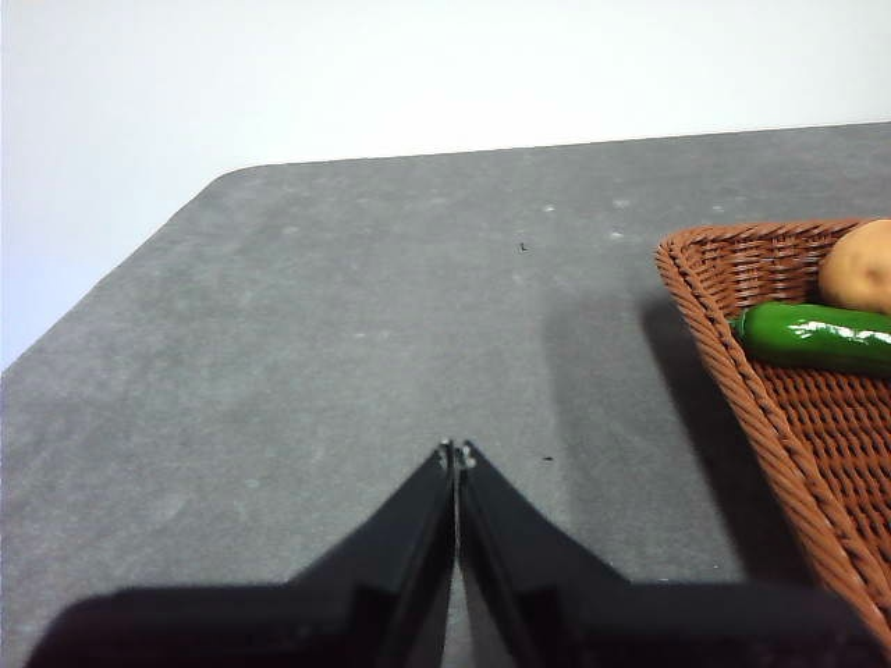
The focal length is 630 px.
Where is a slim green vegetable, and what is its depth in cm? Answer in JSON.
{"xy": [784, 334], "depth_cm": 31.7}
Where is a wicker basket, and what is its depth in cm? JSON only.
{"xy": [817, 425], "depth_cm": 29.3}
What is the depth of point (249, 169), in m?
0.76
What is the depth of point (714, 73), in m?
0.69
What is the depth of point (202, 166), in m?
0.74
